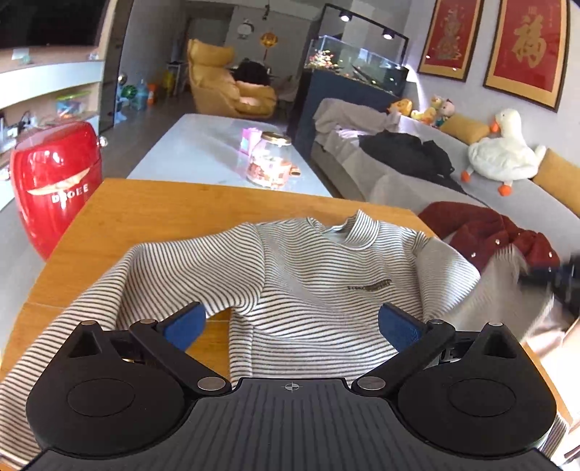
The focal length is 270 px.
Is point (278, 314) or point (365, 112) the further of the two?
point (365, 112)

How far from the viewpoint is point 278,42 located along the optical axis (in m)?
4.62

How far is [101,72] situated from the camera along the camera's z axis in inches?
63.86

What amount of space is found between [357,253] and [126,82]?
3414 millimetres

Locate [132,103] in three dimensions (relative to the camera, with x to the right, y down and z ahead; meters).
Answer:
(-2.261, -1.935, 3.008)

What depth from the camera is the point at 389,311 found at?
4.90 inches

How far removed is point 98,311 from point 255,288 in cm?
12.0

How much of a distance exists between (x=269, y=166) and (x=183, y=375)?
0.69 m

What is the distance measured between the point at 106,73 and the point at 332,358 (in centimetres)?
291.2

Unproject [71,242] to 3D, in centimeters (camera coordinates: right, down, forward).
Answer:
(-24.2, 0.2, 22.7)

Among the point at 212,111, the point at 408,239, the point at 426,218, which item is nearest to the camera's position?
the point at 408,239

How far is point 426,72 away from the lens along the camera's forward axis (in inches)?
77.91

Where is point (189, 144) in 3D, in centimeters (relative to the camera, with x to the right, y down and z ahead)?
(-38.6, -36.3, 92.9)

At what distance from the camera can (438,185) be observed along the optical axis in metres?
1.20

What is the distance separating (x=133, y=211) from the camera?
11.99 inches

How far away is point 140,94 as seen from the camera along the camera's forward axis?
9.701ft

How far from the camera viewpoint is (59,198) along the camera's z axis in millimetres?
409

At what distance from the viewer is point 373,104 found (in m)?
2.29

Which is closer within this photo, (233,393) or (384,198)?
(233,393)

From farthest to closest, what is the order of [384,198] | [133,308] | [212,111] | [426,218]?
[212,111] > [384,198] > [426,218] > [133,308]

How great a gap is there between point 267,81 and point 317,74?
156.8 cm

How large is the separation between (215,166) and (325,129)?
150.8 centimetres

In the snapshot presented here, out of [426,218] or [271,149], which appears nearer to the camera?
[271,149]
